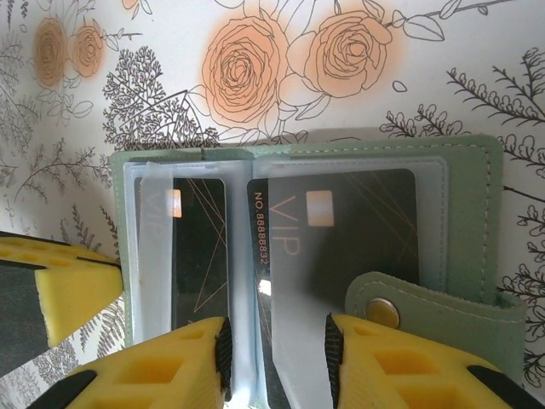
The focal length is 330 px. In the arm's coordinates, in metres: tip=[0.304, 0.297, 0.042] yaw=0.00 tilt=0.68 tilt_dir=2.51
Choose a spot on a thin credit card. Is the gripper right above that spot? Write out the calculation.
Thin credit card: pixel (326, 229)
Where the gripper would land: (306, 311)
Gap right in the image ≈ 0.007 m
Gap up in the image ≈ 0.028 m
Image right, in the arm's axes = (cos(yaw), sin(yaw)) = (cos(0.00), sin(0.00)) = (1.000, 0.000)
Image up, in the arm's axes = (-sin(yaw), cos(yaw)) = (0.000, 1.000)
Move = gap right · image right + gap up · image up = 0.007 · (1.000, 0.000) + 0.028 · (0.000, 1.000) = (0.007, 0.028) m
New position = tip + move = (0.304, 0.297) + (0.007, 0.028) = (0.311, 0.325) m
Length of the move = √(0.007² + 0.028²) = 0.029 m
Lined up (within 0.02 m)? 0.029 ≥ 0.02, so no
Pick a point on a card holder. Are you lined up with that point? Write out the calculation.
Card holder: pixel (456, 170)
Where the gripper would land: (306, 311)
Gap right in the image ≈ 0.042 m
Gap up in the image ≈ 0.045 m
Image right, in the arm's axes = (cos(yaw), sin(yaw)) = (cos(0.00), sin(0.00)) = (1.000, 0.000)
Image up, in the arm's axes = (-sin(yaw), cos(yaw)) = (0.000, 1.000)
Move = gap right · image right + gap up · image up = 0.042 · (1.000, 0.000) + 0.045 · (0.000, 1.000) = (0.042, 0.045) m
New position = tip + move = (0.304, 0.297) + (0.042, 0.045) = (0.346, 0.342) m
Length of the move = √(0.042² + 0.045²) = 0.062 m
Lined up (within 0.02 m)? 0.062 ≥ 0.02, so no
